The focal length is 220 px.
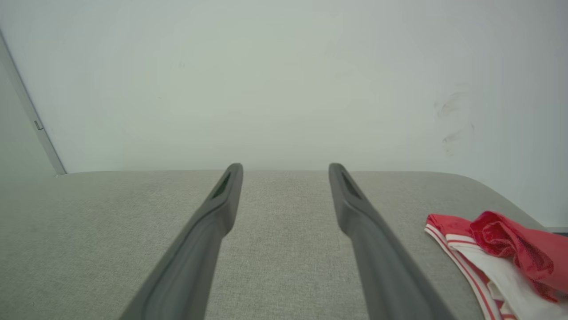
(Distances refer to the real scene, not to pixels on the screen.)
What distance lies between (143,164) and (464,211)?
0.92 meters

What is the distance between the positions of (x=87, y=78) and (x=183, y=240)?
0.93m

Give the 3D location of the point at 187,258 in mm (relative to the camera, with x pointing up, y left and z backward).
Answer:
(-29, 27, -62)

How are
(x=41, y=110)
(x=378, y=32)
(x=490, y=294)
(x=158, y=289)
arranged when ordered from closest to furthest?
(x=158, y=289) → (x=490, y=294) → (x=378, y=32) → (x=41, y=110)

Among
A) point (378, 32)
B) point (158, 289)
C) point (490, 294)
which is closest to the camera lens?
point (158, 289)

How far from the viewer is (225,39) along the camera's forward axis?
0.58m

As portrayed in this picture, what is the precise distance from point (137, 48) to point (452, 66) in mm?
864

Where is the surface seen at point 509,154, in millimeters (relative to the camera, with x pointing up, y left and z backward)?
(4, -624, -569)

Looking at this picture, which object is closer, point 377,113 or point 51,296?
point 51,296

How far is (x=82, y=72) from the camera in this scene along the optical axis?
69.2cm

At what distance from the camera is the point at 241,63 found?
59.9 cm

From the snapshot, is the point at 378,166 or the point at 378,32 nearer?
the point at 378,32

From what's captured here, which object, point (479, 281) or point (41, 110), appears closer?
point (479, 281)

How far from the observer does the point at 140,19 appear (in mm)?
601

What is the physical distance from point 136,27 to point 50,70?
39.9cm

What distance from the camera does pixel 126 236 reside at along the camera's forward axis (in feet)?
1.02

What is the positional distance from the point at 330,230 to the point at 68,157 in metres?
1.10

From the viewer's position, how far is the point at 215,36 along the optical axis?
0.58 metres

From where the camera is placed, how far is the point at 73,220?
35.6 cm

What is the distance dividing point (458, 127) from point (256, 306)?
2.134 ft

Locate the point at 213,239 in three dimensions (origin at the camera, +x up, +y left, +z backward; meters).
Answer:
(-0.027, 0.023, -0.072)

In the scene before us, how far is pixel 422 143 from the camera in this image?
0.60 m

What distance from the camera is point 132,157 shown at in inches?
31.07
